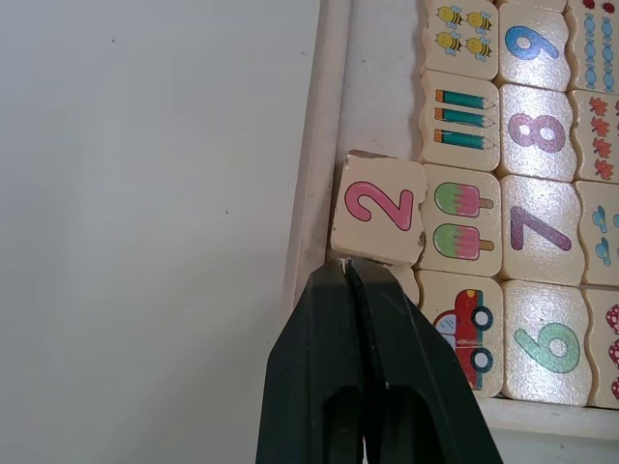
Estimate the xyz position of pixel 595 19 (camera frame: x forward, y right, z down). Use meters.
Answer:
(0.147, 0.111, -0.083)

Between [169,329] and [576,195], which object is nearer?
[169,329]

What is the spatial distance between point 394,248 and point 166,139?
3.13 inches

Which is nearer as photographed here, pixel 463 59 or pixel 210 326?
pixel 210 326

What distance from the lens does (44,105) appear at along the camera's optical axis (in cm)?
12.0

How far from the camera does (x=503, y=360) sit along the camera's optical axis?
11.2 cm

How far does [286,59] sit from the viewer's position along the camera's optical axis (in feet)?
0.44

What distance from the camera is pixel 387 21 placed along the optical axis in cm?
14.1

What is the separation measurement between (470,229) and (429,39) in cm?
7.1

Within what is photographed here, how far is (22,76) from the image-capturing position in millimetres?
121

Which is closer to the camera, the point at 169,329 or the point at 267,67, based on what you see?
the point at 169,329

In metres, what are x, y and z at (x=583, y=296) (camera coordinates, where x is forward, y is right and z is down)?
(0.120, 0.087, 0.021)

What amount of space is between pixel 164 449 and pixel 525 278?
0.383ft

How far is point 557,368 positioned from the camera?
0.11m

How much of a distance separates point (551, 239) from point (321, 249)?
0.07m

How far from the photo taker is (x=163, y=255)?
0.11 m

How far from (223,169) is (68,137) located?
5.0 cm

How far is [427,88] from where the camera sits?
0.13 meters

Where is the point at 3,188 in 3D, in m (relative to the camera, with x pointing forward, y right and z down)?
(0.113, -0.092, -0.013)

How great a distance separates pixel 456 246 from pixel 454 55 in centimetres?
7.1

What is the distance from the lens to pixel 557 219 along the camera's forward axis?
0.12m
